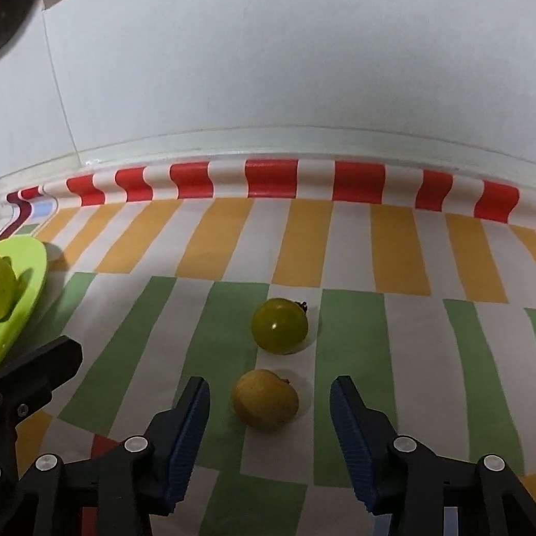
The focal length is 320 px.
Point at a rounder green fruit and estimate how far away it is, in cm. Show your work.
Location: (279, 325)
Edges: (250, 325), (308, 325)
Size in the image = 308 - 250 = 58 px
Real size ≈ 2.9 cm
Distance from the camera = focal length * real size / size in the image = 320 * 2.9 / 58 = 16.0 cm
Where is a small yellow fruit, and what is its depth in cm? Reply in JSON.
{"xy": [265, 397], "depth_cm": 12.4}
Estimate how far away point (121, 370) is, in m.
0.161
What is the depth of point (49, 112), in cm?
24.6
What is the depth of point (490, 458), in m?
0.061
